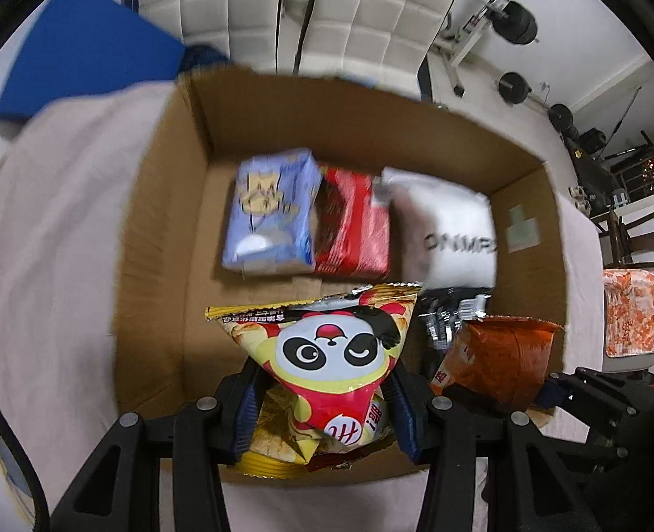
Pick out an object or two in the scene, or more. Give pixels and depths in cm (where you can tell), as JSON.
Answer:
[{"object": "pale wrinkled cloth", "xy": [52, 225]}, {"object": "panda snack bag", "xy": [334, 355], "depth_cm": 7.7}, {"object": "cardboard box", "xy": [164, 190], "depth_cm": 15.6}]

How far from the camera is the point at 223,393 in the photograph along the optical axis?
7.5 centimetres

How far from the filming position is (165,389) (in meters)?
0.161

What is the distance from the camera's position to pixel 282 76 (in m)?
0.154

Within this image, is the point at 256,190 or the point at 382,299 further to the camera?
the point at 256,190

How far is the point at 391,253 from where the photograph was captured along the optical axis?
250 millimetres

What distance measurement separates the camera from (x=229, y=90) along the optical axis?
6.39 inches

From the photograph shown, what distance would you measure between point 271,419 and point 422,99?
21.7cm

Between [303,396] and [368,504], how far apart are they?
26.7 centimetres

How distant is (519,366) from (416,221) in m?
0.149

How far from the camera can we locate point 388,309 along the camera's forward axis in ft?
0.310

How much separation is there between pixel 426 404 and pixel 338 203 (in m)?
0.182

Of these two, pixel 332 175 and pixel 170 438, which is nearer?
pixel 170 438

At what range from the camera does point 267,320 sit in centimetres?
8.8

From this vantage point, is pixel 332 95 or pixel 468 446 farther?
pixel 332 95

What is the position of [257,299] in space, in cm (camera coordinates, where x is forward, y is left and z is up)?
(22.8, 5.9, -2.8)

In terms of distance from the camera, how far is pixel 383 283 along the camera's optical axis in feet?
0.828

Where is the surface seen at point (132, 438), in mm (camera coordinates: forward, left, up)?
(49, 52, -46)
